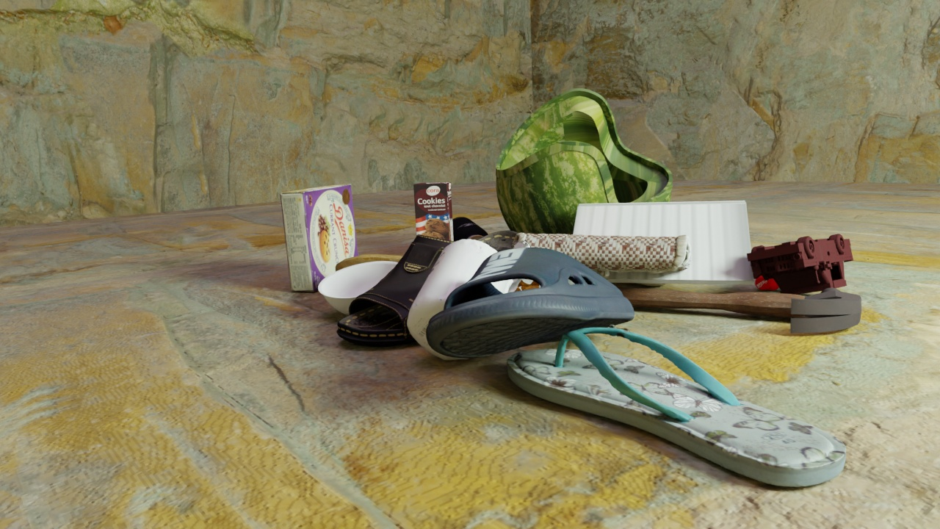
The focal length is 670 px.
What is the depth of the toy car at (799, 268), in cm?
77.8
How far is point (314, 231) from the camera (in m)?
0.992
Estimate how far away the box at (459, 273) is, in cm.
66.1
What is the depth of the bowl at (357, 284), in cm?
82.1
